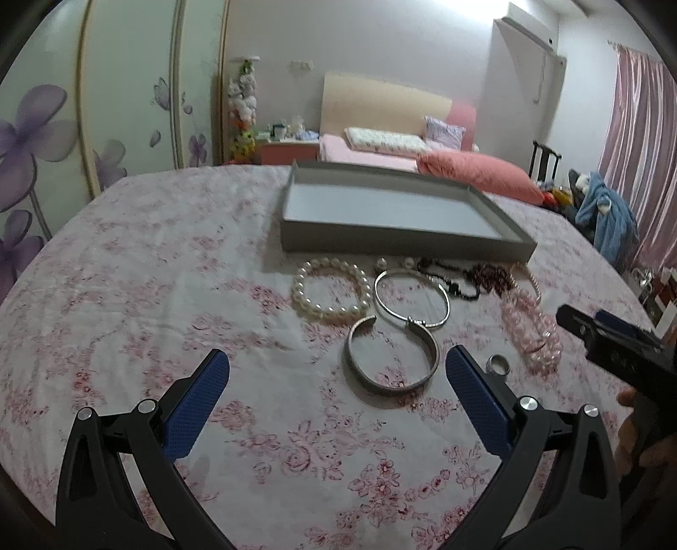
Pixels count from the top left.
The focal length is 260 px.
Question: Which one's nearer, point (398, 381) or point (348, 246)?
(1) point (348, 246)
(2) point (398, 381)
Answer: 2

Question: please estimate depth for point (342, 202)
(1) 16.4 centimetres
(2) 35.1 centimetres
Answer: 2

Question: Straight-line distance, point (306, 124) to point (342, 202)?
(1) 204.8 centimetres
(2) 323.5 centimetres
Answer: 1

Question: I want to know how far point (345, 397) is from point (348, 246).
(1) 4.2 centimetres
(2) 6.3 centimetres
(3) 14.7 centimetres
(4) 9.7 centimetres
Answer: 3

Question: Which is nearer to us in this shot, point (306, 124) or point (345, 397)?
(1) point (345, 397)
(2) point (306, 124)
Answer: 1

